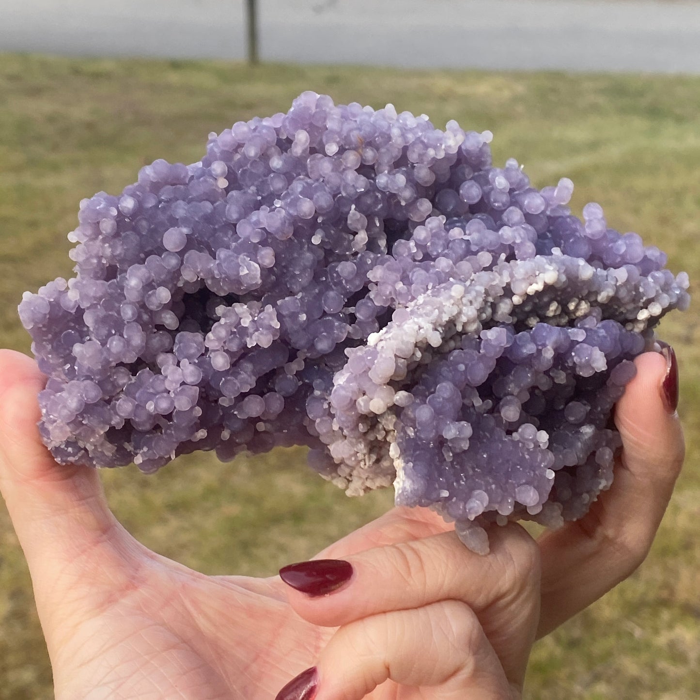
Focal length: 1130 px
the grape agate specimen at pixel <352, 317> long side (mm):
140
the grape agate specimen at pixel <352, 317> distance from lens (mm):
259
